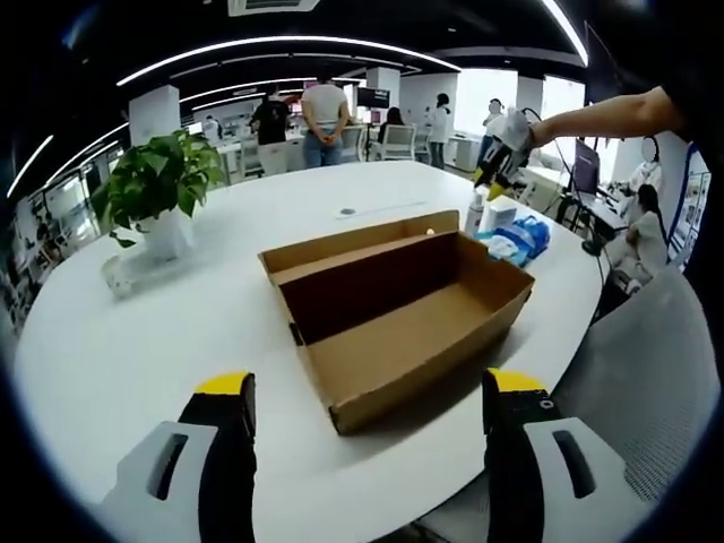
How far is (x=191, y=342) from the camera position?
270 millimetres

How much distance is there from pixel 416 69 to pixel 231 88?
4934 millimetres

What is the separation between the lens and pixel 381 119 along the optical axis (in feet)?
11.511

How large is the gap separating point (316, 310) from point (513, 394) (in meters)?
0.247

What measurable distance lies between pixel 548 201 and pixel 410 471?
285.2 cm

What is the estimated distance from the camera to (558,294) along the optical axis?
1.230ft

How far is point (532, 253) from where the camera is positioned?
1.543ft

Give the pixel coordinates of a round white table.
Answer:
(136, 339)

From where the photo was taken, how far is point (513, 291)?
0.302 m

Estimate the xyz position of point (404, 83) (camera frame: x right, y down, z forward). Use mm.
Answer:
(998, -5468, 5424)

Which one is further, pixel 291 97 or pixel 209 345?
pixel 291 97

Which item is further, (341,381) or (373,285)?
(373,285)

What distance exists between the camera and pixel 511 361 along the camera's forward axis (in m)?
0.268

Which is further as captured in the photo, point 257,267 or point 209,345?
point 257,267

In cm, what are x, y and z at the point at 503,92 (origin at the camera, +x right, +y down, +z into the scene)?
(284.1, -376.7, 343.9)

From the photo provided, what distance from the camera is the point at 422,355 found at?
28.0cm

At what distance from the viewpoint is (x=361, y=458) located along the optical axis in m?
0.180

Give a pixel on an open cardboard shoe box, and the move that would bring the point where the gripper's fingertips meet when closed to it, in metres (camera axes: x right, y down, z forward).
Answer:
[396, 322], offset (0.039, 0.024, 0.200)

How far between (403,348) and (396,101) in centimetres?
728.3

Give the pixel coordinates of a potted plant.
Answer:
[160, 198]
